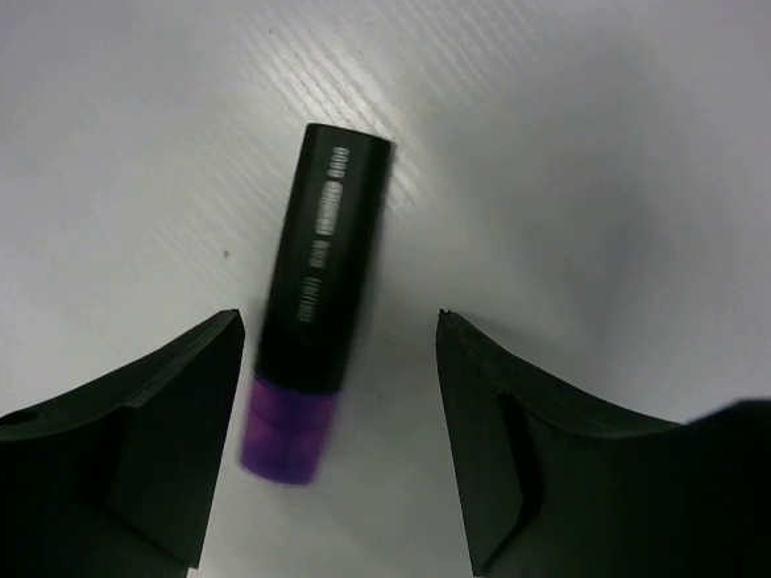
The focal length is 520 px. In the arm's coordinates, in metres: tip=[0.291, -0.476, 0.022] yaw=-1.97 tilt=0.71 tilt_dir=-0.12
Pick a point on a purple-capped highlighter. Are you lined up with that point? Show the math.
Purple-capped highlighter: at (343, 165)
Where the gripper would land if it went straight down: (334, 326)
Error right in the image ≈ 0.004 m
Error up in the image ≈ 0.045 m
Image right, in the arm's axes = (cos(yaw), sin(yaw)) = (cos(-1.97), sin(-1.97)) = (-0.389, -0.921)
Image up, in the arm's axes = (-sin(yaw), cos(yaw)) = (0.921, -0.389)
Move = error right × image right + error up × image up = 0.004 × (-0.389, -0.921) + 0.045 × (0.921, -0.389) = (0.040, -0.021) m
New position = tip + move = (0.291, -0.476) + (0.040, -0.021) = (0.331, -0.497) m
Length of the move = √(0.040² + (-0.021)²) = 0.045 m
Lined up (within 0.02 m)? 0.045 ≥ 0.02, so no
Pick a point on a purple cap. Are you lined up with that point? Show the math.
Purple cap: at (287, 422)
Where the gripper would land if it went straight down: (334, 326)
Error right in the image ≈ -0.012 m
Error up in the image ≈ -0.027 m
Image right, in the arm's axes = (cos(yaw), sin(yaw)) = (cos(-1.97), sin(-1.97)) = (-0.389, -0.921)
Image up, in the arm's axes = (-sin(yaw), cos(yaw)) = (0.921, -0.389)
Move = error right × image right + error up × image up = -0.012 × (-0.389, -0.921) + (-0.027) × (0.921, -0.389) = (-0.020, 0.022) m
New position = tip + move = (0.291, -0.476) + (-0.020, 0.022) = (0.271, -0.454) m
Length of the move = √((-0.020)² + 0.022²) = 0.030 m
Lined up (within 0.02 m)? 0.030 ≥ 0.02, so no
